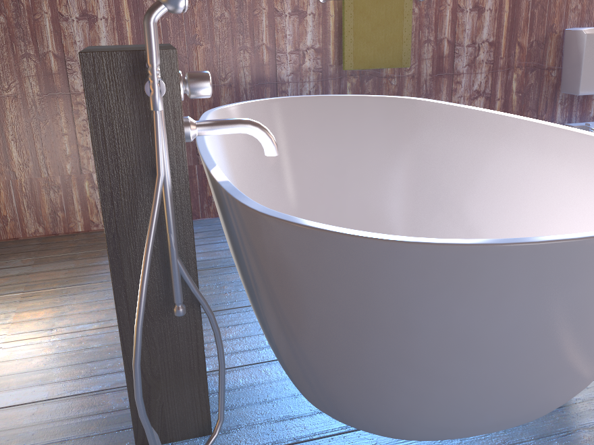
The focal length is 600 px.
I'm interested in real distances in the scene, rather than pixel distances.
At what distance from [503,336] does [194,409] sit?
2.61ft

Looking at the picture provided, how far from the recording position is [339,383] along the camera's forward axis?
133 centimetres

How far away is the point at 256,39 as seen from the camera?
9.82 ft

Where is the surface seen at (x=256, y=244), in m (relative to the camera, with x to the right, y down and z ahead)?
(-0.08, 0.05, 1.25)

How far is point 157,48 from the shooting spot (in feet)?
3.74

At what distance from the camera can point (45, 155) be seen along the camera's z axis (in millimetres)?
2923

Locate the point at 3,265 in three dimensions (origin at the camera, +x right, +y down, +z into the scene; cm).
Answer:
(-129, 19, 266)

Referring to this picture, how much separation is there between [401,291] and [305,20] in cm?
227

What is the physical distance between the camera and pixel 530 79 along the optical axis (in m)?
3.43

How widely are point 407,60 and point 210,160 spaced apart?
6.06 ft

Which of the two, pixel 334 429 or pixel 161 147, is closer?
pixel 161 147

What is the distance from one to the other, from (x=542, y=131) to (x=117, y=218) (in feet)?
4.67

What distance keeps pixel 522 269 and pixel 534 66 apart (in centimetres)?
278

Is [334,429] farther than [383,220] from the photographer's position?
No

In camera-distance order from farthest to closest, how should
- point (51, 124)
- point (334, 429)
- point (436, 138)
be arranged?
point (51, 124) → point (436, 138) → point (334, 429)

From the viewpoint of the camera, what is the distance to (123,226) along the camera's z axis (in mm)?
1314

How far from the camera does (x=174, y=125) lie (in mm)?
1273

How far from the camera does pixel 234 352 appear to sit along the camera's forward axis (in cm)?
191

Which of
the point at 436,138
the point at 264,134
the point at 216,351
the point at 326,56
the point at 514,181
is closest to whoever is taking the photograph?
the point at 264,134

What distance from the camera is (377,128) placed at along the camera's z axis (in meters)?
2.74

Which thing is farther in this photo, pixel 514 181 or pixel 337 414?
pixel 514 181

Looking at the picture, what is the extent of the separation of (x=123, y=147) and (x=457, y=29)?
8.16ft

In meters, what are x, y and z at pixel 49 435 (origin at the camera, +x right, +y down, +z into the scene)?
(-0.64, 0.55, 1.56)
